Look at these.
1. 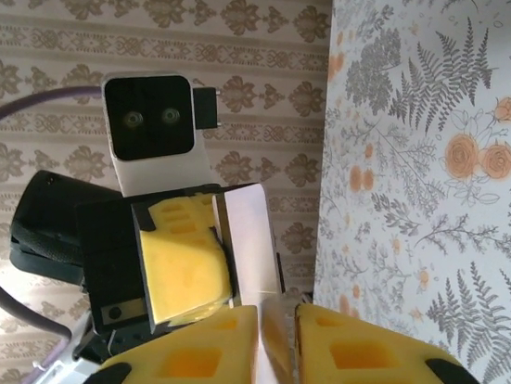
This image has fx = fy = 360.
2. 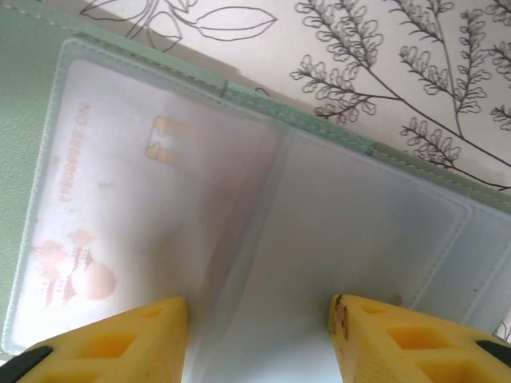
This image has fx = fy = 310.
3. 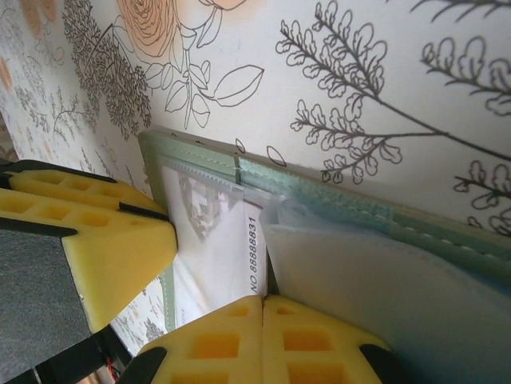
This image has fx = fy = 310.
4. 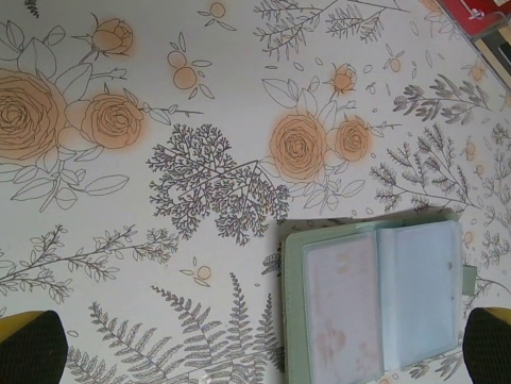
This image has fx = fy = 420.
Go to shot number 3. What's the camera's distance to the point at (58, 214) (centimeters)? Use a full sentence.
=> The image puts the point at (58, 214) at a depth of 10.4 cm.
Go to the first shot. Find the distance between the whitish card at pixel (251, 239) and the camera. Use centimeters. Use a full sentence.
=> Measured from the camera, the whitish card at pixel (251, 239) is 11.0 cm away.
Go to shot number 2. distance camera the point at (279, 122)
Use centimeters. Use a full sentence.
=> The point at (279, 122) sits 8.3 cm from the camera.
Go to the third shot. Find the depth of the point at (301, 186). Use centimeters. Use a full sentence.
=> From where the picture was taken, the point at (301, 186) is about 7.3 cm away.
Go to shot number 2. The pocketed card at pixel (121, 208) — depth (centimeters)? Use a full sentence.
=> The distance from the camera to the pocketed card at pixel (121, 208) is 8.5 cm.
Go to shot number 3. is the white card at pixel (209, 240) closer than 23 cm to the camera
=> yes
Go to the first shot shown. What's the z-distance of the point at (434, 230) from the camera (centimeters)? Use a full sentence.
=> The camera's distance to the point at (434, 230) comes out to 34.7 cm.
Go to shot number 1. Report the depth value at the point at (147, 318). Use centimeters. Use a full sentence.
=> The image puts the point at (147, 318) at a depth of 19.1 cm.
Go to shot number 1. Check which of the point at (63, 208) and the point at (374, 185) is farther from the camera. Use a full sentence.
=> Between the point at (63, 208) and the point at (374, 185), the object deeper in the scene is the point at (374, 185).
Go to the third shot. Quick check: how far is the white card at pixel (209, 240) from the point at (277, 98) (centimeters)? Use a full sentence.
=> A string stretched from the white card at pixel (209, 240) to the point at (277, 98) would measure 5.4 cm.
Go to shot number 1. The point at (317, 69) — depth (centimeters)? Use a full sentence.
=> Seen from the camera, the point at (317, 69) lies at a depth of 69.8 cm.
